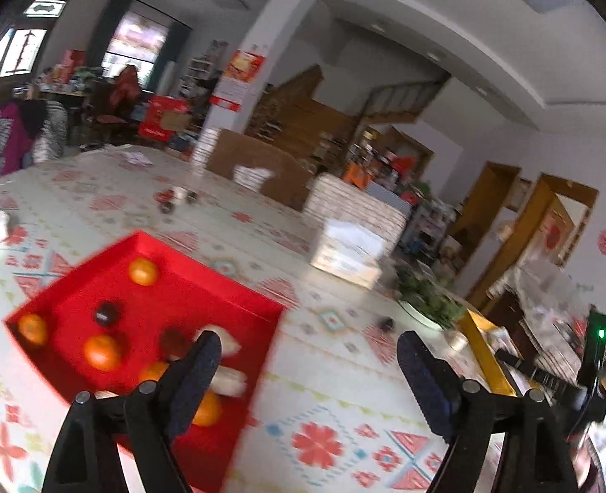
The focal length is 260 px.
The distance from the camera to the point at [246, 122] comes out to 8 ft.
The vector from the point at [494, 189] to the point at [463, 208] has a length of 2 ft.
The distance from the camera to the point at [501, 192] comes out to 9 ft.
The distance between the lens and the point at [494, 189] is 9 ft.
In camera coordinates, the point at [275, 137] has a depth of 12 ft.
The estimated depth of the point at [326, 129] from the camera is 12 ft.
